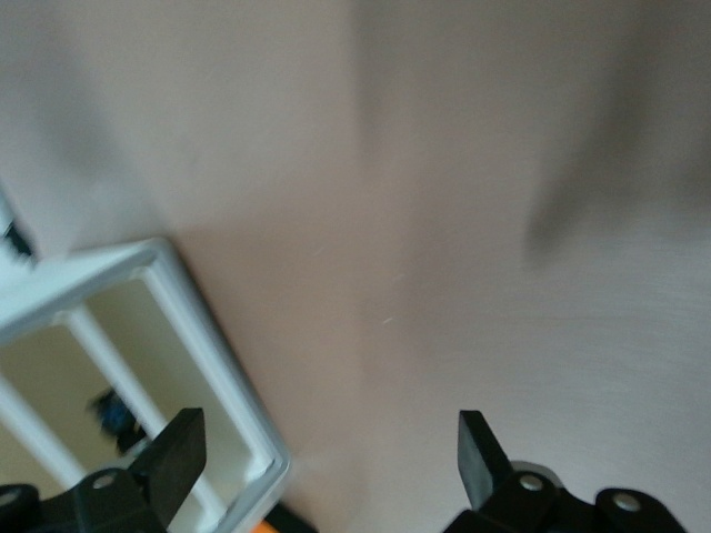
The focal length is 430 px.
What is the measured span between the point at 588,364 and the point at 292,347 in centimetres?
22.4

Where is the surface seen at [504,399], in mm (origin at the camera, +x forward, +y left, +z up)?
(232, -79, -69)

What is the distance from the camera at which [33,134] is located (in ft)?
1.546

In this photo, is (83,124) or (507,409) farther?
(83,124)

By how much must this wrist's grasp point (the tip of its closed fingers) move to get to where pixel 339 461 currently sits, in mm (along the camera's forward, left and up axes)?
(241, 8, -117)

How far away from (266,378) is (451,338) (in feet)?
0.774

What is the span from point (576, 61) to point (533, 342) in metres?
0.121

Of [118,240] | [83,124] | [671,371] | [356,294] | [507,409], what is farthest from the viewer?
[118,240]

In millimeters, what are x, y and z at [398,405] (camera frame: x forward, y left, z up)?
(299, -27, -93)

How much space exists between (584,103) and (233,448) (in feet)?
1.451

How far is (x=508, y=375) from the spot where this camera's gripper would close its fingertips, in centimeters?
10.6

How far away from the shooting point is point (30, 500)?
10.0cm

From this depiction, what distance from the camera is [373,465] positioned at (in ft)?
1.204

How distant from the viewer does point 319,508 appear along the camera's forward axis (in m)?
0.502

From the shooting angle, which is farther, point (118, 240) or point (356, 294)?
point (118, 240)

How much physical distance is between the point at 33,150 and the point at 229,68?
1.323 feet

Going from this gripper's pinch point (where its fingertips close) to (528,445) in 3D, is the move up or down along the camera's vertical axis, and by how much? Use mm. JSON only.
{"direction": "down", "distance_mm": 35}

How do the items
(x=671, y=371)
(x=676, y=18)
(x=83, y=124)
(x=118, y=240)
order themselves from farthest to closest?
(x=118, y=240), (x=83, y=124), (x=671, y=371), (x=676, y=18)

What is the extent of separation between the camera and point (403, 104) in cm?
18.4

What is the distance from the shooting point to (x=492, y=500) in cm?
9.8

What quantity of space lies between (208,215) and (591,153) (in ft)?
0.872

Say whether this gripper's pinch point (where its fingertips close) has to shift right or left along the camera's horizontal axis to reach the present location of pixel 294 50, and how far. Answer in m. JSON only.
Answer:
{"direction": "left", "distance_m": 0.020}

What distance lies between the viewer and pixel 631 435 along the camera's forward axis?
195 millimetres

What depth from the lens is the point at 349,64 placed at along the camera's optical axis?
190 mm

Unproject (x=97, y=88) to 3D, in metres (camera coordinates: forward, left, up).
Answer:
(0.335, 0.206, 0.144)

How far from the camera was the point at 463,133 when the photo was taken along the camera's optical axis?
174 mm
